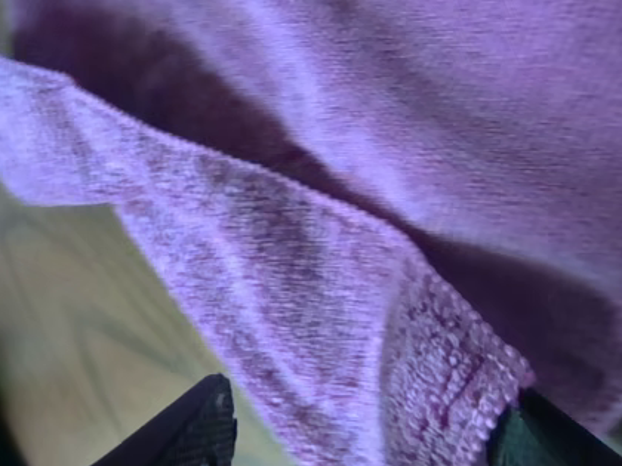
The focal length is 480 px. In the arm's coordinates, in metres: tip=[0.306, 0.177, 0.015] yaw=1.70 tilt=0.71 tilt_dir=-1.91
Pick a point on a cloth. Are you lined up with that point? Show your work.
Cloth: at (329, 296)
Spot straight below the gripper: (395, 383)
Gap right in the picture ≈ -0.023 m
Gap up in the picture ≈ 0.015 m
Picture right, in the arm's axes = (cos(yaw), sin(yaw)) = (cos(1.70), sin(1.70)) = (-0.129, 0.992)
Picture up, in the arm's axes = (-sin(yaw), cos(yaw)) = (-0.992, -0.129)
Move = gap right · picture right + gap up · picture up = -0.023 · (-0.129, 0.992) + 0.015 · (-0.992, -0.129) = (-0.012, -0.025) m
Goal = tip + move = (0.306, 0.177) + (-0.012, -0.025) = (0.294, 0.152) m
Distance to move = √((-0.012)² + (-0.025)²) = 0.028 m
Lined up (within 0.02 m)? 0.028 ≥ 0.02, so no
